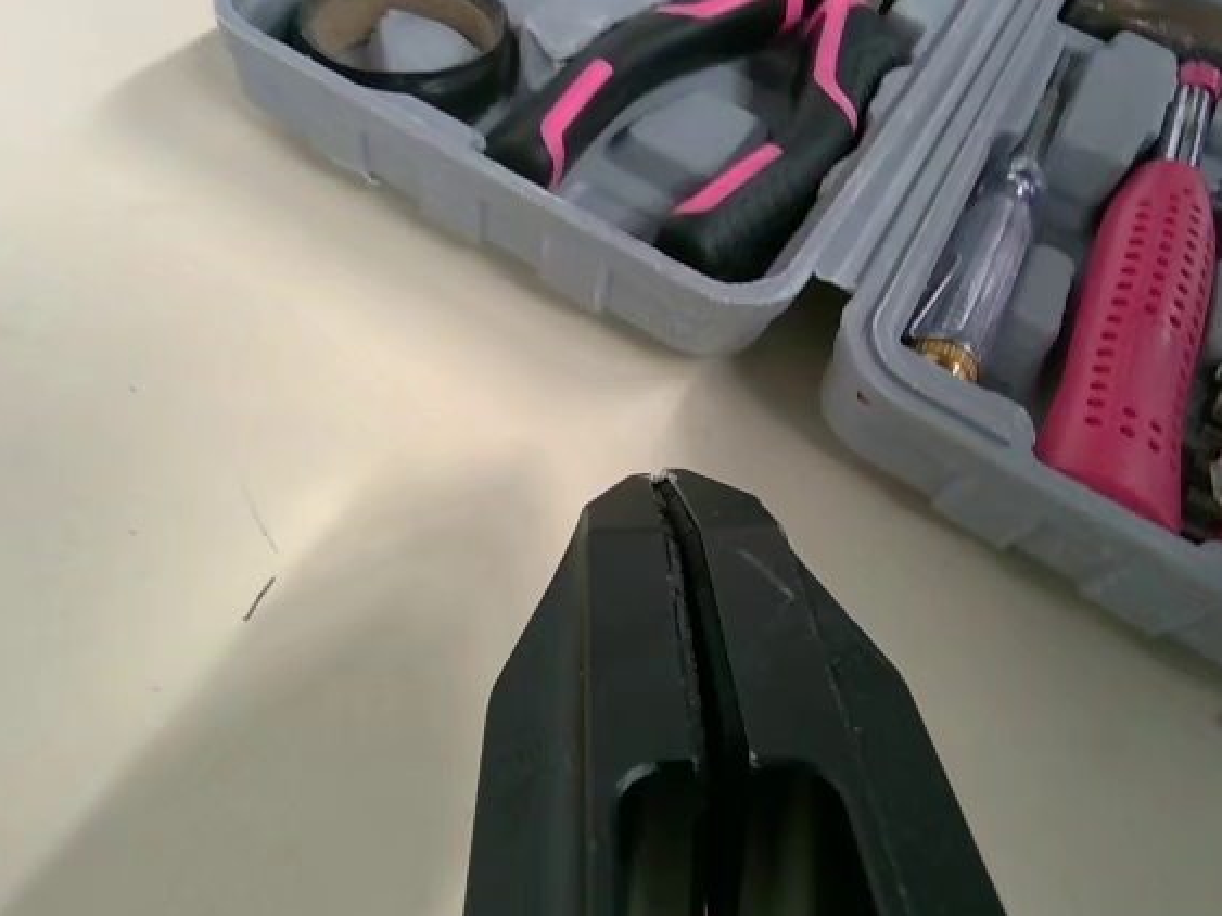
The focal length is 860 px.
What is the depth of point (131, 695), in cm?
10.3
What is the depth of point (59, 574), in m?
0.109
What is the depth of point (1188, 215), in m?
0.164
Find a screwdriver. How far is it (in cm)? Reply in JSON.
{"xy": [986, 250], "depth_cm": 15.7}
